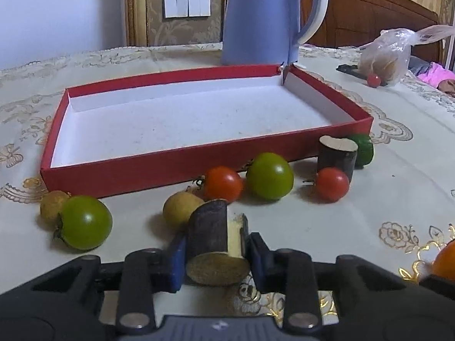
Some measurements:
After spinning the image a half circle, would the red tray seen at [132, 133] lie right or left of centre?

right

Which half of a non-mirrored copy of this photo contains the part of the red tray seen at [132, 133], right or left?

left

